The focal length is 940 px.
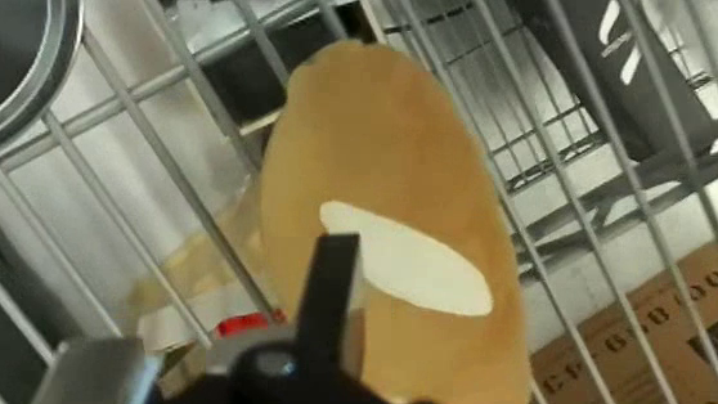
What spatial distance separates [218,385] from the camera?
0.122 metres

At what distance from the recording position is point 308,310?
13.5cm

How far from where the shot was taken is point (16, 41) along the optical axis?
0.270 m

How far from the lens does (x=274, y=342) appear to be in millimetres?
124

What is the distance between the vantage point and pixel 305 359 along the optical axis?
121mm

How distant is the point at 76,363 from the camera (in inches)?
4.72

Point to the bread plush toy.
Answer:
(402, 203)

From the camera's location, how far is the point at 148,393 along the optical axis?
114mm
